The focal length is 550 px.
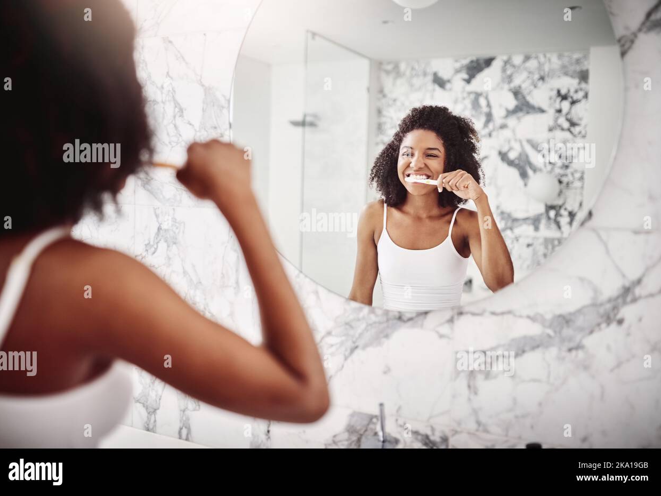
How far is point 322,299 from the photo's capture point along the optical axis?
43.1 inches

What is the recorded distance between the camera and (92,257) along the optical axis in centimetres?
69

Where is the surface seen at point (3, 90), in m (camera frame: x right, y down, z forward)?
(-0.44, -0.21, 0.74)

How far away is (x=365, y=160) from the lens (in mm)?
1019

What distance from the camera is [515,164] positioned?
0.94m

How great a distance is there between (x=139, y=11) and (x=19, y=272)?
2.44 feet

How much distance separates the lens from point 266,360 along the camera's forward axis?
2.22 ft

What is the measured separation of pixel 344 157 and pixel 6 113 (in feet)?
2.05

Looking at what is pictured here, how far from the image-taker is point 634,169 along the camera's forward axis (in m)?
0.93

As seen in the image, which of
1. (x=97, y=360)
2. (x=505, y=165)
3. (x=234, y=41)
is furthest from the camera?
(x=234, y=41)

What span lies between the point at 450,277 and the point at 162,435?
74cm

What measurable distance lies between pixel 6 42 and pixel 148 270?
17.2 inches

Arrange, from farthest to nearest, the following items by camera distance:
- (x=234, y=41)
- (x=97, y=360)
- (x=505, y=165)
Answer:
(x=234, y=41) > (x=505, y=165) > (x=97, y=360)

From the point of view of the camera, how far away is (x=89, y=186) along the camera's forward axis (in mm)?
891

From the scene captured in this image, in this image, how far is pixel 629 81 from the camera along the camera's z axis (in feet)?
3.00

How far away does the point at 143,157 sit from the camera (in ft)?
3.92

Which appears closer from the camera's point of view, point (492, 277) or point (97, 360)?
point (97, 360)

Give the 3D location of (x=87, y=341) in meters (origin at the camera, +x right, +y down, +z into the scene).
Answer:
(-0.31, 0.12, 0.70)

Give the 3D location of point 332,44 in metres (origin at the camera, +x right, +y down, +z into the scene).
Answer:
(0.00, -0.38, 1.03)

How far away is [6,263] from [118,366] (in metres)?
0.21

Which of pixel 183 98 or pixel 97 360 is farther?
pixel 183 98

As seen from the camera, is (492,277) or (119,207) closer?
(492,277)

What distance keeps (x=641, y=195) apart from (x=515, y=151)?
222 mm
